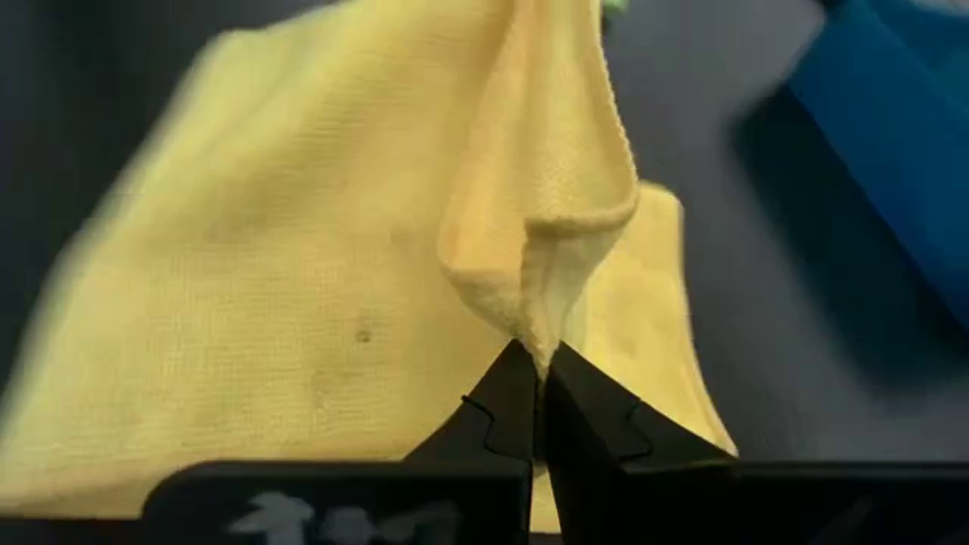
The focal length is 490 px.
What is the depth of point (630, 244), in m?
0.218
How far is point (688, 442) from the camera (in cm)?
6.1
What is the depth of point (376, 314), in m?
0.149
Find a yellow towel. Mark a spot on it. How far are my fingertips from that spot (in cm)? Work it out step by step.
Where the fingertips would meet: pixel (535, 358), depth ≈ 10.9 cm
Yellow towel: pixel (374, 212), depth ≈ 16.2 cm
Ahead = object depth - fingertip depth = 16.2 - 10.9 = 5.3 cm
Right of the fingertips ≈ -4.8 cm
Down from the fingertips ≈ -3.9 cm
Total distance = √(ahead² + right² + down²) = √(5.3² + (-4.8)² + (-3.9)²) = 8.1 cm
